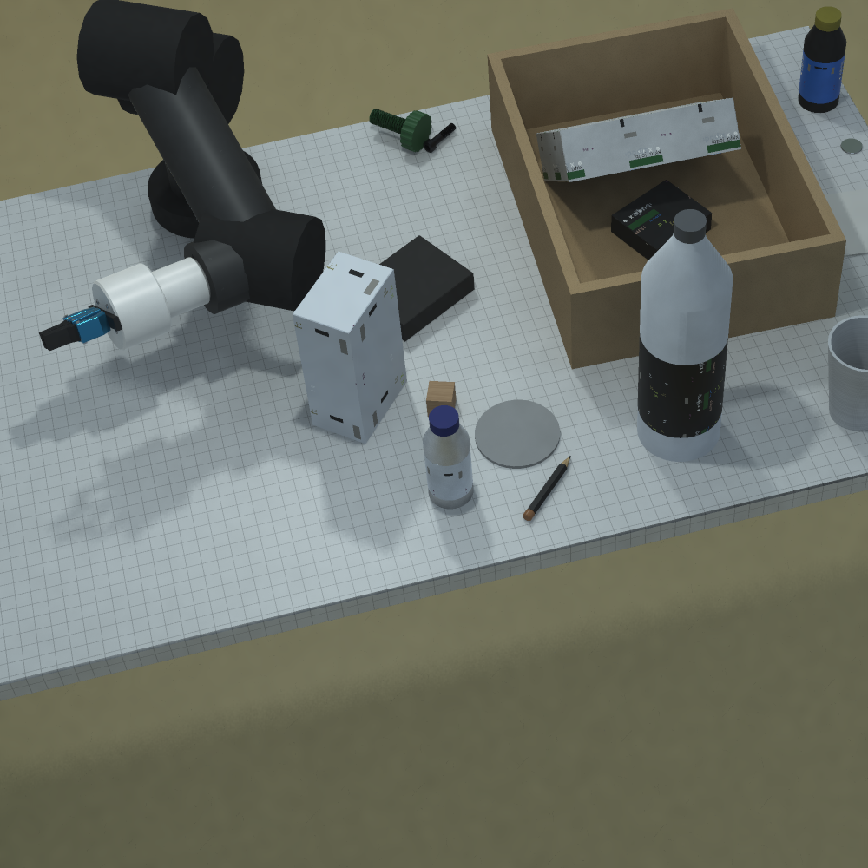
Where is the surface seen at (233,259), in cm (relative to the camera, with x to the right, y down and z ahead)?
(-20.8, -18.1, 195.6)

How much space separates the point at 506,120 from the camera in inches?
85.55

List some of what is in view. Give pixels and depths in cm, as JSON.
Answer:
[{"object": "coin", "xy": [851, 146], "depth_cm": 224.9}, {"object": "bottle", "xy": [448, 459], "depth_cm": 188.9}]

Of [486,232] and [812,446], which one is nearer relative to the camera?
[812,446]

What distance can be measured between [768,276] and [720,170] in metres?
0.27

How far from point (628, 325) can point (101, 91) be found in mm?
617

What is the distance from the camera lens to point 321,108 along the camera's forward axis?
3.55 m

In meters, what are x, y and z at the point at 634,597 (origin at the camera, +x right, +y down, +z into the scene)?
(0.300, 0.245, 2.815)

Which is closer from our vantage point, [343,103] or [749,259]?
[749,259]

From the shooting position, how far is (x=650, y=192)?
2.18m

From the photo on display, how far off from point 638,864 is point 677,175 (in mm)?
942

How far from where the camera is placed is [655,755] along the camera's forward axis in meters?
2.65

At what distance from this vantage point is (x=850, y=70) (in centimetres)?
351.6

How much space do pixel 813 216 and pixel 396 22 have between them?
1.81 m

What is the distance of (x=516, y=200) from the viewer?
2226 millimetres

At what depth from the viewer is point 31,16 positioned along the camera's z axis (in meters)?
3.78

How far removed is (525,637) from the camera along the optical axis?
2.78 meters

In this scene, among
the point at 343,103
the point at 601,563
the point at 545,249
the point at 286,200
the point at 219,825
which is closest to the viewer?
the point at 545,249
